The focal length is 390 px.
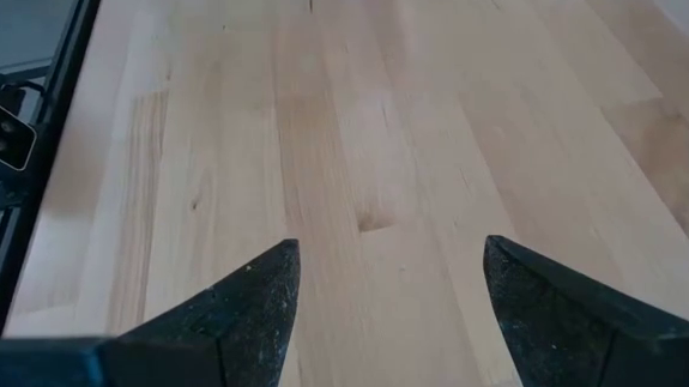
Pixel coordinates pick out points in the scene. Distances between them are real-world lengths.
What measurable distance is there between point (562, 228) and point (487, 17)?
207 millimetres

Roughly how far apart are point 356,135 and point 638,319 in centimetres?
24.3

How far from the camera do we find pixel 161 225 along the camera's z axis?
27.7cm

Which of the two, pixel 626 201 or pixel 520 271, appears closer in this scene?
pixel 520 271

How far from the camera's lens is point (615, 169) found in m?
0.25

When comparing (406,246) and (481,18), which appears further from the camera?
(481,18)

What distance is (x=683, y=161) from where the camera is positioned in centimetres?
24.5

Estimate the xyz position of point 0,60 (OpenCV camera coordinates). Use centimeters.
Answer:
(-34.7, -13.4, 40.1)

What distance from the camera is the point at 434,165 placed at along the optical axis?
0.27 metres

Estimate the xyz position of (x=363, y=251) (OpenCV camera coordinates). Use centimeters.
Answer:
(1.2, 3.6, 24.5)

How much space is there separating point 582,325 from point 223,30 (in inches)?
15.62

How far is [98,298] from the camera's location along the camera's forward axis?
256mm

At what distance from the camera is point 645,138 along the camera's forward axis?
0.844ft

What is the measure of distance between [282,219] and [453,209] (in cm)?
11.4

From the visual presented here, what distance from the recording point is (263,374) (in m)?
0.08

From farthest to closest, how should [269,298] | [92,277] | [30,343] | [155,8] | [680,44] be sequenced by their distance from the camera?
[155,8] > [680,44] > [92,277] > [269,298] > [30,343]

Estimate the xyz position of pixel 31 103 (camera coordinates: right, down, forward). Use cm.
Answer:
(-27.3, -7.9, 34.6)

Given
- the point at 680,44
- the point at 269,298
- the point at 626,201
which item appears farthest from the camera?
the point at 680,44

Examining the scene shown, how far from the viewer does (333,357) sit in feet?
0.71

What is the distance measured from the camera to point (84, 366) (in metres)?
0.04

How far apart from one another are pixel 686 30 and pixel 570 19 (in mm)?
85

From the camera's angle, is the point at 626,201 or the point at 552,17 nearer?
the point at 626,201

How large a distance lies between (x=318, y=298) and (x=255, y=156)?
0.12 m
